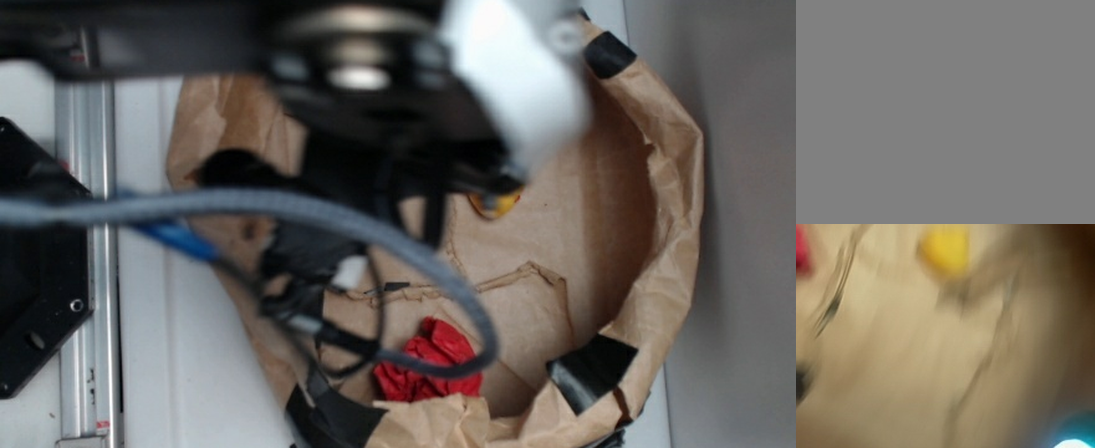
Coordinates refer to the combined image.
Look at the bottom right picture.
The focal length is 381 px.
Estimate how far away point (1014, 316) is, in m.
0.255
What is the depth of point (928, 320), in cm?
25.2
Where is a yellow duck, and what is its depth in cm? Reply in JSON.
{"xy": [943, 249], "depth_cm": 25.2}
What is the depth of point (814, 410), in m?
0.244
